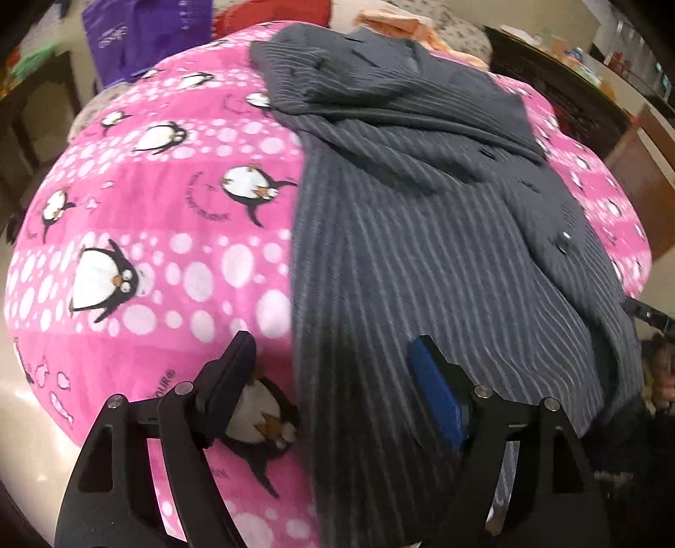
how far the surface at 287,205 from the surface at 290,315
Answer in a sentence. As the crow flies, the surface at 287,205 to the surface at 290,315 is 7.3 cm.
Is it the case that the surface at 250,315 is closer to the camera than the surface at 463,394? no
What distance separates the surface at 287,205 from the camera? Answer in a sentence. The camera depth at the surface at 287,205 is 15.9 cm.
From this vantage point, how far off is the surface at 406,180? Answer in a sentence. The surface at 406,180 is at a depth of 16.3 cm.
